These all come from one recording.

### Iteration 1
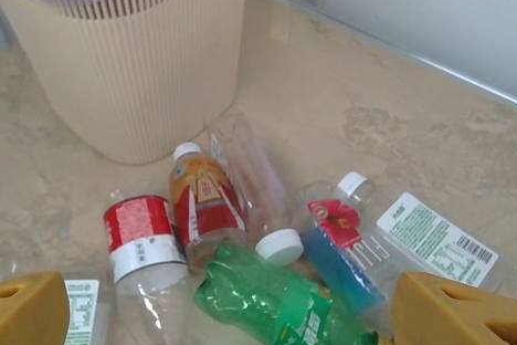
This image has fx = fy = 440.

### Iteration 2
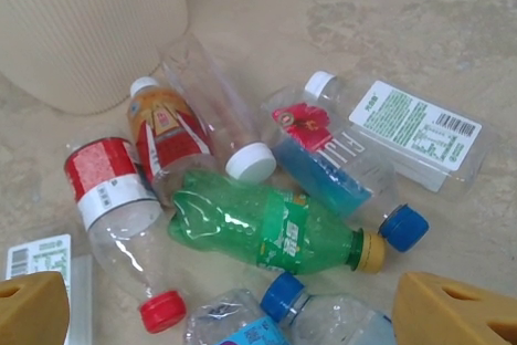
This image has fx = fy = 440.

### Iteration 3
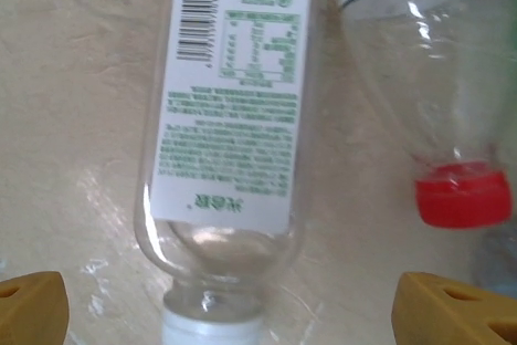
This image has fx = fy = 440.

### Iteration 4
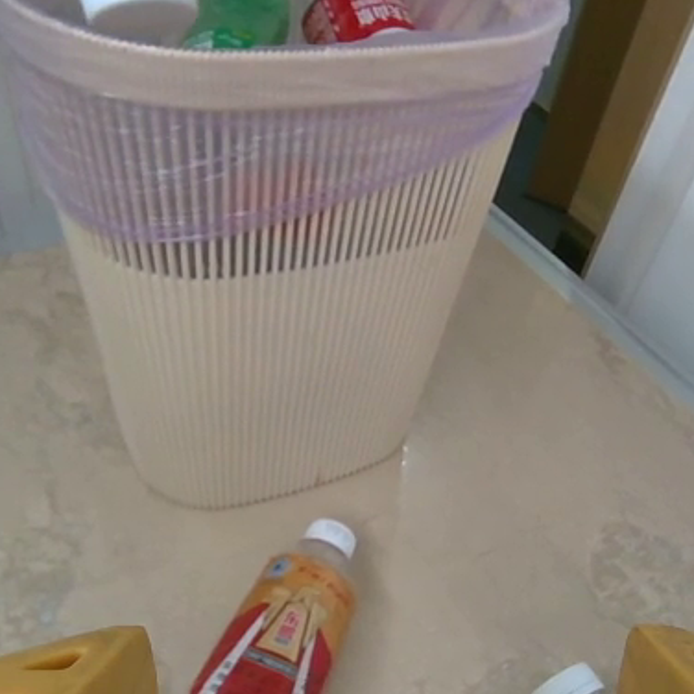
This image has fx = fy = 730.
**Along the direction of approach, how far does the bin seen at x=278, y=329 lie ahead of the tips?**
Approximately 259 millimeters.

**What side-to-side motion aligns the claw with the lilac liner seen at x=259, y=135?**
Left by 48 millimeters.

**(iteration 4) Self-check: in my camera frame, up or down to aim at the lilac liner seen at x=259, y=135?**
Up.

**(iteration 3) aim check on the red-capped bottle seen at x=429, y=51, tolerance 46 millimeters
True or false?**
False.

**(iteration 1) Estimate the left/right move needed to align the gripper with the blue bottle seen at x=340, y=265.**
Right by 92 millimeters.

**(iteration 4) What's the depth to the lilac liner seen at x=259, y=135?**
Approximately 263 millimeters.

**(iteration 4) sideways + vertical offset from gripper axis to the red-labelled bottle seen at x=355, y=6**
Left by 21 millimeters / up by 86 millimeters.

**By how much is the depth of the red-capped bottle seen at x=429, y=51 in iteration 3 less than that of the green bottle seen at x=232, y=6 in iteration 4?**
265 millimeters.

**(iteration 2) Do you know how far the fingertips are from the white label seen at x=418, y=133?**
Approximately 303 millimeters.

